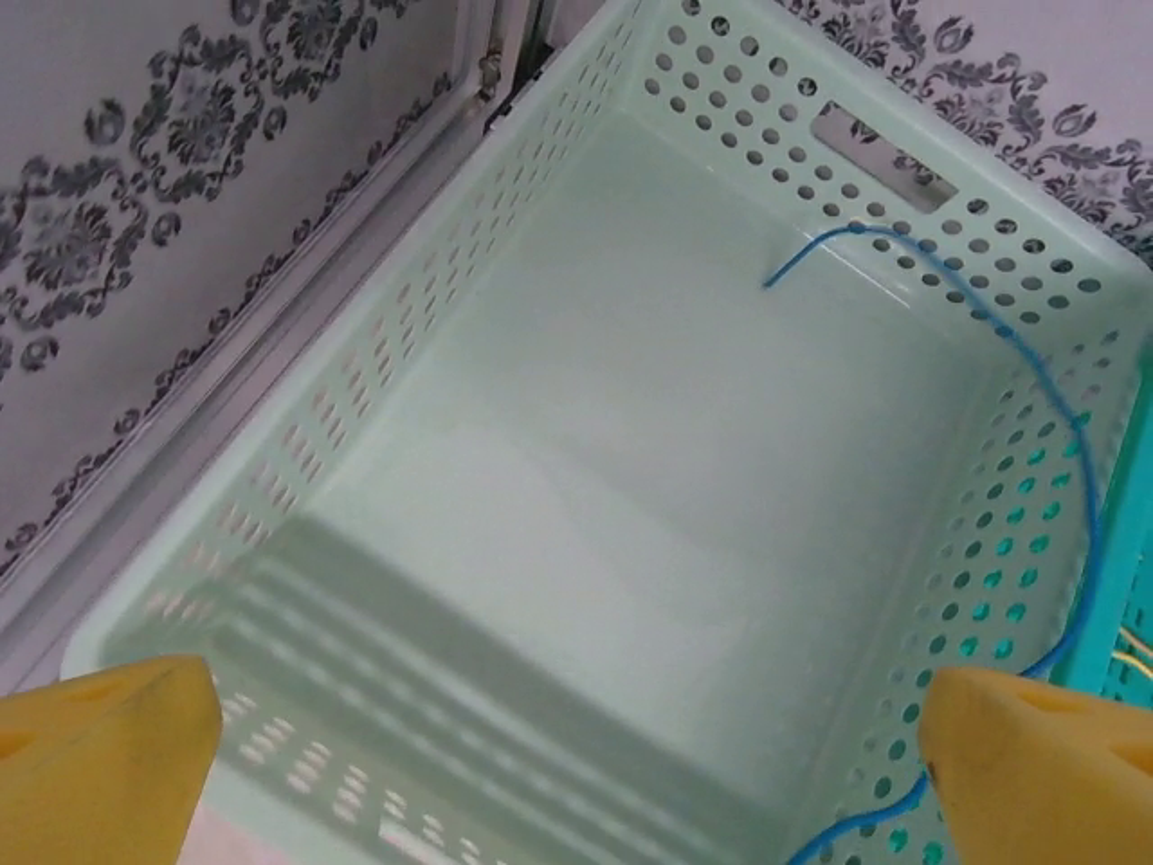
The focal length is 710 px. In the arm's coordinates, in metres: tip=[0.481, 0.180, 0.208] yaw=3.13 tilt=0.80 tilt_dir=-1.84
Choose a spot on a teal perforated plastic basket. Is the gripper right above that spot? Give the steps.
Teal perforated plastic basket: pixel (595, 557)
Going straight down, the gripper lands at: (441, 674)
Error right in the picture ≈ 0.059 m
Error up in the picture ≈ 0.046 m
Picture right, in the arm's axes = (cos(yaw), sin(yaw)) = (cos(3.13), sin(3.13)) = (-1.000, 0.012)
Picture up, in the arm's axes = (-sin(yaw), cos(yaw)) = (-0.012, -1.000)
Move = error right * picture right + error up * picture up = 0.059 * (-1.000, 0.012) + 0.046 * (-0.012, -1.000) = (-0.060, -0.045) m
Target = tip + move = (0.481, 0.180) + (-0.060, -0.045) = (0.421, 0.135) m
Distance to move = sqrt((-0.060)^2 + (-0.045)^2) = 0.075 m
Lined up (within 0.02 m)? 0.075 >= 0.02, so no
